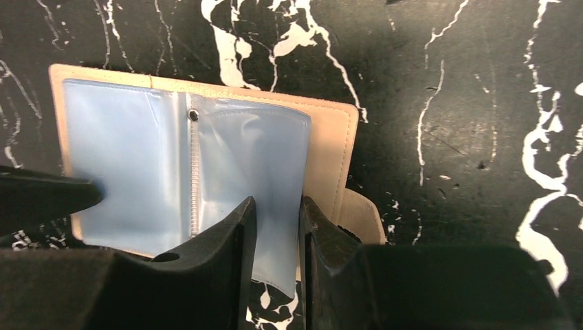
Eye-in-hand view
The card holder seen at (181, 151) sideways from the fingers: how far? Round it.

Left: 5 centimetres.

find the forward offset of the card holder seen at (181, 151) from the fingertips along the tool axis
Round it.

About 2 centimetres.

